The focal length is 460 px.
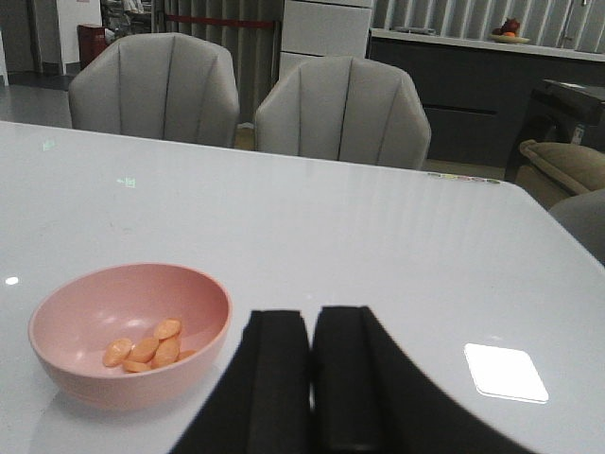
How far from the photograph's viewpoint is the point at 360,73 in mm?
1370

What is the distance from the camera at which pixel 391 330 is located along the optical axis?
0.45 m

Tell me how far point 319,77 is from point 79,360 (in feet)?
3.77

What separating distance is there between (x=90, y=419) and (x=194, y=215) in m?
0.35

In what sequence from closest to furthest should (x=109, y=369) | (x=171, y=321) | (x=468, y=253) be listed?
1. (x=109, y=369)
2. (x=171, y=321)
3. (x=468, y=253)

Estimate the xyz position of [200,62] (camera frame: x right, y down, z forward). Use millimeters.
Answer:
(-292, -458, 1397)

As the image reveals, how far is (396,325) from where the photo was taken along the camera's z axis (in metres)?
0.46

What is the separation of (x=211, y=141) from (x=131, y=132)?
0.26m

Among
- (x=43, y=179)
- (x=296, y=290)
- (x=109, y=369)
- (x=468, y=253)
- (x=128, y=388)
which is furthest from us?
(x=43, y=179)

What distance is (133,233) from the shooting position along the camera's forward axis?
57.8 centimetres

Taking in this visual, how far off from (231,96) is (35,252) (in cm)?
90.7

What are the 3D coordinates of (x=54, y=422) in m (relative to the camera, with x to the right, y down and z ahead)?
(-0.167, 0.141, 0.320)

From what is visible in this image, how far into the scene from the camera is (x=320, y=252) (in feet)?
1.92

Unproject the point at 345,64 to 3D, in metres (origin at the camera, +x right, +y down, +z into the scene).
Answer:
(0.138, -0.448, 1.381)

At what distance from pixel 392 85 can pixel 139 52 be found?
757mm

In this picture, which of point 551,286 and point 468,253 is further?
point 468,253

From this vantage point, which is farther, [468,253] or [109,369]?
[468,253]

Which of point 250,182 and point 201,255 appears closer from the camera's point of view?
point 201,255

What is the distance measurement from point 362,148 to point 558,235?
727 mm

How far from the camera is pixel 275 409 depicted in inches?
3.24

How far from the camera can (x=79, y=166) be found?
766mm

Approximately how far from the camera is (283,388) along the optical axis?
88 mm

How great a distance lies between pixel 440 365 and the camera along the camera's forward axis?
0.42 meters
